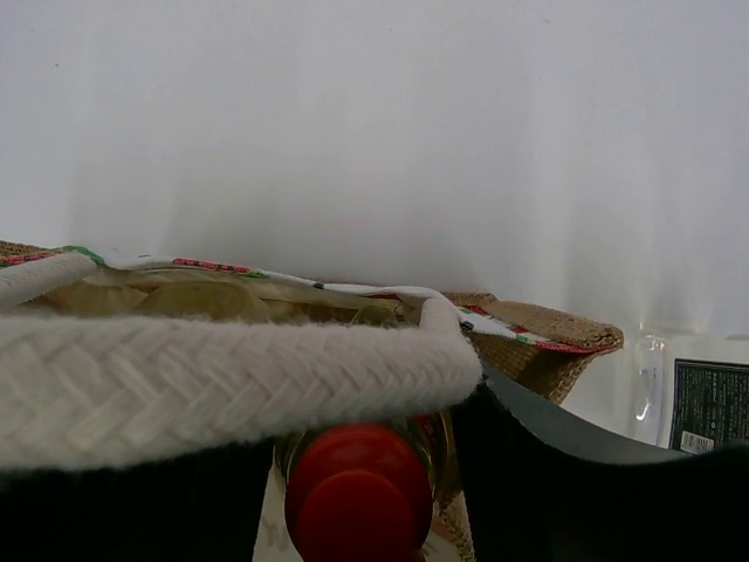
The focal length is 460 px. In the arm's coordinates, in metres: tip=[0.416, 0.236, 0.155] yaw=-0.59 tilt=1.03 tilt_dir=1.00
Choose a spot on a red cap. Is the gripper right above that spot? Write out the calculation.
Red cap: at (357, 491)
Where the gripper would land: (372, 352)
Error right in the image ≈ 0.003 m
Error up in the image ≈ -0.026 m
Image right, in the arm's axes = (cos(yaw), sin(yaw)) = (cos(-0.59), sin(-0.59)) = (0.831, -0.556)
Image up, in the arm's axes = (-sin(yaw), cos(yaw)) = (0.556, 0.831)
Move = error right × image right + error up × image up = 0.003 × (0.831, -0.556) + (-0.026) × (0.556, 0.831) = (-0.012, -0.023) m
New position = tip + move = (0.416, 0.236) + (-0.012, -0.023) = (0.404, 0.213) m
Distance to move = √((-0.012)² + (-0.023)²) = 0.026 m
Lined up (within 0.02 m)? 0.026 ≥ 0.02, so no
